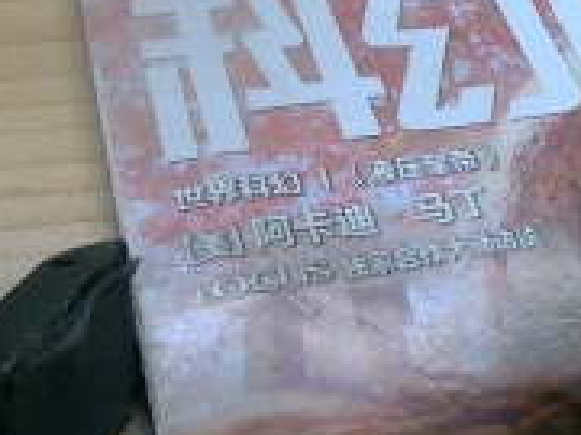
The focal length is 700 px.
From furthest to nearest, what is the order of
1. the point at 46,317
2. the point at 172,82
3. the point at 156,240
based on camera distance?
the point at 172,82, the point at 156,240, the point at 46,317

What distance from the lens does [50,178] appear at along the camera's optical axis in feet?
0.401

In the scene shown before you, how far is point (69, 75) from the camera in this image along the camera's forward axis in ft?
0.431

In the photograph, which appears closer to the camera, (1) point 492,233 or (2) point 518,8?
(1) point 492,233

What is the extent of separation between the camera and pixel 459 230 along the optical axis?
0.109 m

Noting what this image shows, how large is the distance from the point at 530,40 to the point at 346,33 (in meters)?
0.039

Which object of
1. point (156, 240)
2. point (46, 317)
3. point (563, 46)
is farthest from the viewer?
point (563, 46)

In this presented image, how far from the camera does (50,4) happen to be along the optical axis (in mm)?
145

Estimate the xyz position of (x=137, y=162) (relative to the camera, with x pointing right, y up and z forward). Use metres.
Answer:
(-0.023, 0.008, 0.107)

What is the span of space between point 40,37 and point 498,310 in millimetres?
101

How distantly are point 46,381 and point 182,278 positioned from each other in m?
0.030

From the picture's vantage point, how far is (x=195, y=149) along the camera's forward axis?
0.111m

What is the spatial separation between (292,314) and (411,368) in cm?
1.8

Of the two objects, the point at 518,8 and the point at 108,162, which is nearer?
the point at 108,162

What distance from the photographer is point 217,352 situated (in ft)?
0.306

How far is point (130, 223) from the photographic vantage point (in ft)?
0.330

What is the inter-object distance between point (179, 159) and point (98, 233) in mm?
17

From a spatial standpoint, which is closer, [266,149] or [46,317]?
[46,317]

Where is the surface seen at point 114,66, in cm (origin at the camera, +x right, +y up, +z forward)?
(-3.0, 2.6, 12.0)

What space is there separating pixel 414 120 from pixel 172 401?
6.6 centimetres

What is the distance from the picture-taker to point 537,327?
3.90 inches

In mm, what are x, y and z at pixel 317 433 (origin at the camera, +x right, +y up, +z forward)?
(4, -28, 89)

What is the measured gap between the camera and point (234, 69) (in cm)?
12.5
